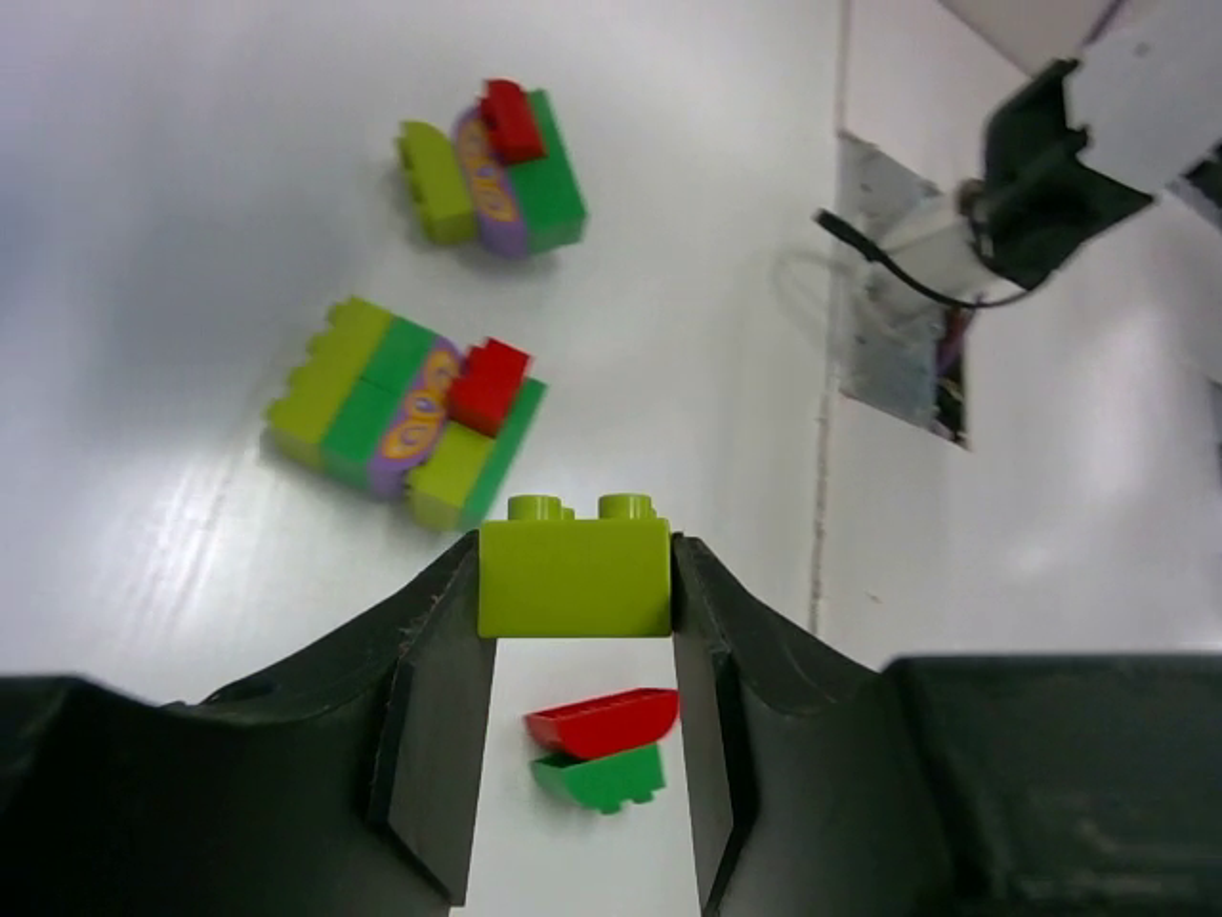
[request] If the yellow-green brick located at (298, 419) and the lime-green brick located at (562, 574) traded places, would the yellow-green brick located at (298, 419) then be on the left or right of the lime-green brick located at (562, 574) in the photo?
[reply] Right.
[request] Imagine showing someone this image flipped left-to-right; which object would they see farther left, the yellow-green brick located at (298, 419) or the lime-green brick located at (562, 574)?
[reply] The lime-green brick.
